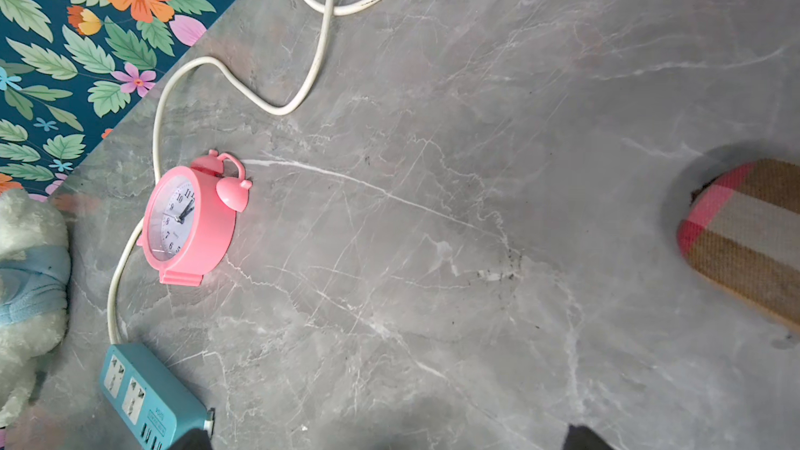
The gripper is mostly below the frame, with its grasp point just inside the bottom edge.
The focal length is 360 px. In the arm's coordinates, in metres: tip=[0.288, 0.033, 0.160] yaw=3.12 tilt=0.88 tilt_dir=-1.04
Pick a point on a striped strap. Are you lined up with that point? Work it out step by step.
Striped strap: pixel (785, 246)
Going straight down, the gripper lands at: (514, 389)
Offset right in the picture ≈ 0.119 m
Offset up in the picture ≈ 0.062 m
Picture right, in the arm's axes = (cos(yaw), sin(yaw)) = (cos(3.12), sin(3.12)) = (-1.000, 0.022)
Picture up, in the arm's axes = (-sin(yaw), cos(yaw)) = (-0.022, -1.000)
Move = offset right · picture right + offset up · picture up = 0.119 · (-1.000, 0.022) + 0.062 · (-0.022, -1.000) = (-0.120, -0.059) m
Target = tip + move = (0.288, 0.033) + (-0.120, -0.059) = (0.168, -0.026) m
Length of the move = √((-0.120)² + (-0.059)²) = 0.134 m
Lined up (within 0.02 m)? 0.134 ≥ 0.02, so no
